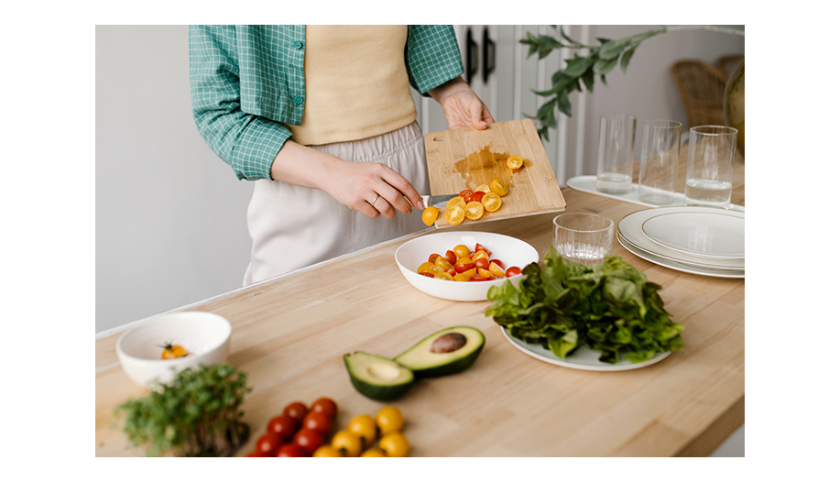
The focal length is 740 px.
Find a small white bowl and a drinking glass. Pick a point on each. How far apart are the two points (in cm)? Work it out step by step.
Small white bowl: at (467, 238), depth ≈ 117.2 cm
Drinking glass: at (659, 161), depth ≈ 140.0 cm
Offset in the image plane ≈ 40.2 cm
Depth offset = 140.0 - 117.2 = 22.8 cm
Distance = sqrt(offset in the image plane^2 + depth offset^2) = sqrt(40.2^2 + 22.8^2) = 46.2 cm
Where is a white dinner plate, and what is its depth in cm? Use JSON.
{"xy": [578, 357], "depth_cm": 85.7}
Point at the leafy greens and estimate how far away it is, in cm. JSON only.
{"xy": [587, 309], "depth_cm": 83.7}
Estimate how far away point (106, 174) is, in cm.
188.6
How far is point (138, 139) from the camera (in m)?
1.92
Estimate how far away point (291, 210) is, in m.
1.39
